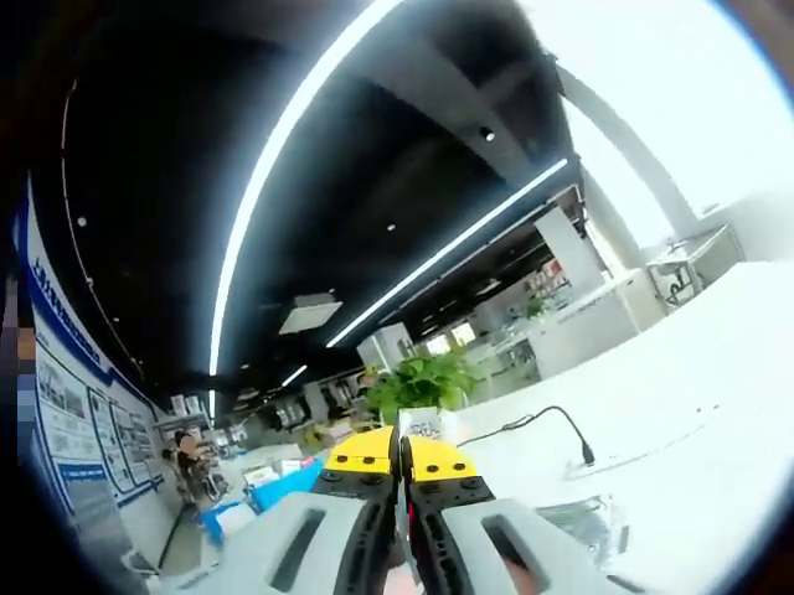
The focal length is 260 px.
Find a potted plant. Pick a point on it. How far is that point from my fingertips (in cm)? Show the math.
Where the fingertips would meet: at (435, 412), depth ≈ 12.8 cm
Potted plant: at (426, 381), depth ≈ 74.6 cm
Forward = object depth − fingertip depth = 74.6 − 12.8 = 61.8 cm
Right of the fingertips ≈ 2.6 cm
Down from the fingertips ≈ 16.5 cm
Straight-line distance = √(forward² + right² + down²) = √(61.8² + 2.6² + 16.5²) = 64.0 cm
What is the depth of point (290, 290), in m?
3.460
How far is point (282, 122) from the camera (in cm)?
115.5
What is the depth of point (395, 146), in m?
2.112
